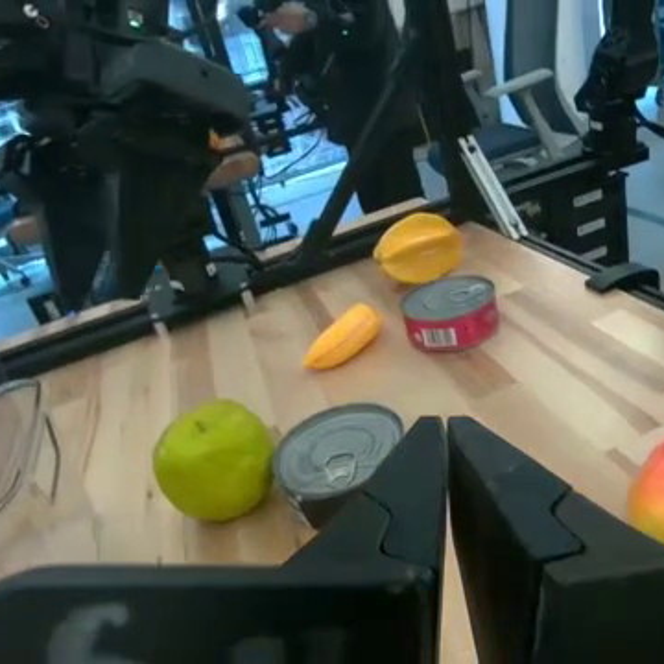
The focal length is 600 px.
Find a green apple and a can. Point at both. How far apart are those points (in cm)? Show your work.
Green apple: pixel (213, 452), depth ≈ 35.8 cm
Can: pixel (450, 307), depth ≈ 50.8 cm
Difference in the image plane ≈ 18.3 cm
Depth difference = 50.8 - 35.8 = 15.0 cm
Straight-line distance = sqrt(difference in the image plane^2 + depth difference^2) = sqrt(18.3^2 + 15.0^2) = 23.7 cm
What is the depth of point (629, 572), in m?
0.043
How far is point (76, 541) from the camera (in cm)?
40.3
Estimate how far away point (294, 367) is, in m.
0.547
